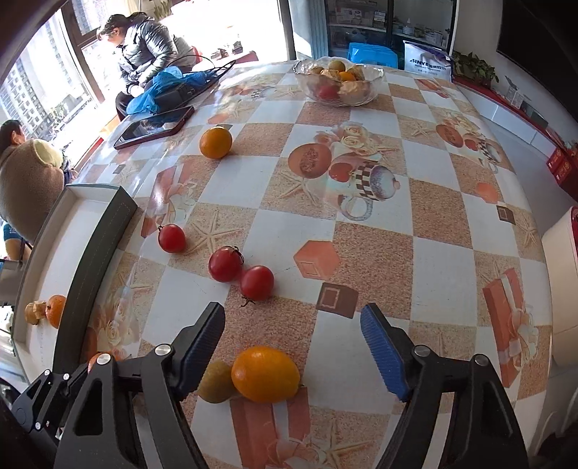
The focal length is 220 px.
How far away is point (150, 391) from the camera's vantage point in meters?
0.048

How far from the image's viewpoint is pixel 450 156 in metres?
0.193

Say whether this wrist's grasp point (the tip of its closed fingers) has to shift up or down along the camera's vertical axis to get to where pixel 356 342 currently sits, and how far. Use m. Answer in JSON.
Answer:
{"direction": "down", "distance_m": 0.024}

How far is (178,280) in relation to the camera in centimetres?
15.7

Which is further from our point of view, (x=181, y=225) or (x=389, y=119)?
(x=389, y=119)

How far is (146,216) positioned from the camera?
0.627 feet

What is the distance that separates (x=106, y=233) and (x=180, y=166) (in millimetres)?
111

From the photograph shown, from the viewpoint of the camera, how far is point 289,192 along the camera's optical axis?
0.184 m

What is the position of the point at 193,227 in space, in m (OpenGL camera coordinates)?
(-0.084, 0.016, -0.178)

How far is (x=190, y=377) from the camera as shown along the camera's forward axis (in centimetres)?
6.4

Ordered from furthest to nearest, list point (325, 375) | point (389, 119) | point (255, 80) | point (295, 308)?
point (255, 80), point (389, 119), point (295, 308), point (325, 375)

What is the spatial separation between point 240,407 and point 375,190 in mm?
194

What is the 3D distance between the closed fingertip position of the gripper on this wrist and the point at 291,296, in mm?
16

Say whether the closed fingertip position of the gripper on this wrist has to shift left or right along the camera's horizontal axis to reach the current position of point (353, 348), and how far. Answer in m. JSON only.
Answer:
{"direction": "right", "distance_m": 0.038}

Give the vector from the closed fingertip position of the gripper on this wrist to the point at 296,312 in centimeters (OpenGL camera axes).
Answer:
(0.2, -0.6, -1.0)

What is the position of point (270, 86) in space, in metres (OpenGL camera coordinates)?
(-0.034, 0.266, -0.299)

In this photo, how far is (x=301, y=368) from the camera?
4.83 inches

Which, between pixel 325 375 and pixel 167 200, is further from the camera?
pixel 167 200

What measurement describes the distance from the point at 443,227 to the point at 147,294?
0.252 meters

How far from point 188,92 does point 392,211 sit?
391 millimetres

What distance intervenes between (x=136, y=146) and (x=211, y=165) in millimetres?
194

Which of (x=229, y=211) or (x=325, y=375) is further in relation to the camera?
(x=229, y=211)

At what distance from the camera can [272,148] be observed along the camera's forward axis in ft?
0.704

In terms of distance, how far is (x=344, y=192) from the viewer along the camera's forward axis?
0.588ft

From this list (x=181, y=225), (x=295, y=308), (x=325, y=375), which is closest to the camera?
(x=325, y=375)

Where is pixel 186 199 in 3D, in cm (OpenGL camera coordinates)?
(-10.1, 4.5, -19.5)

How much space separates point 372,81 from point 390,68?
0.850 feet
